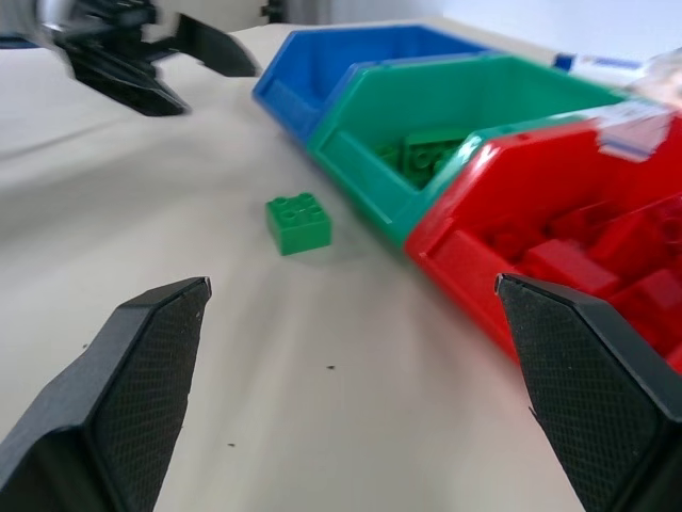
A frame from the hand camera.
**More than 6 cm wide: is that true of the green block at (299,224)?**
no

**What's the range from the camera to the blue block at (315,63)? [centimetres]**
38.9 cm

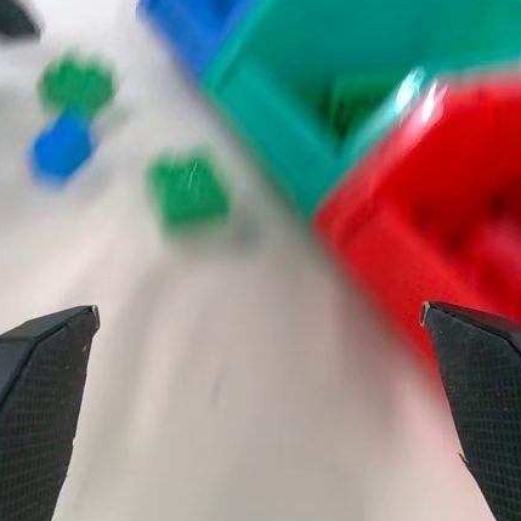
**What's the range from the camera to the blue block at (61,149)? [centimetres]**
23.3 cm

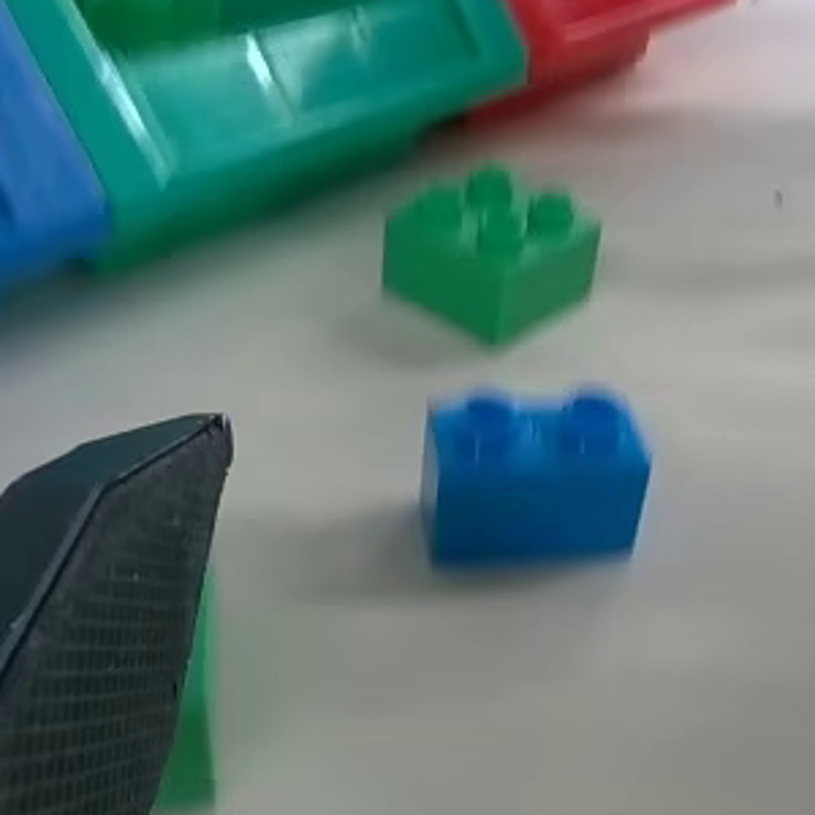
**What's the range from the camera to the green block at (493,254)? [centimetres]**
20.5 cm

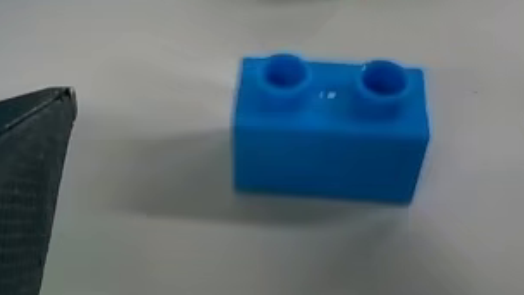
**What's the range from the camera to the blue block at (323,130)? [centimetres]**
10.8 cm

